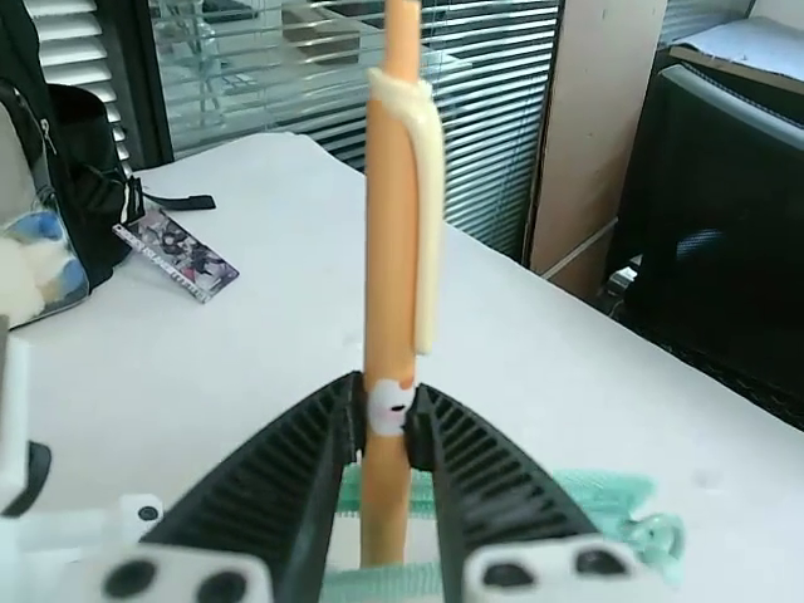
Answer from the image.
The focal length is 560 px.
The overall length of the printed card works out to 9.4 cm.
The range from the camera to the orange pen is 11.4 cm.
Between the printed card and the dark bag, the one more in the foreground is the dark bag.
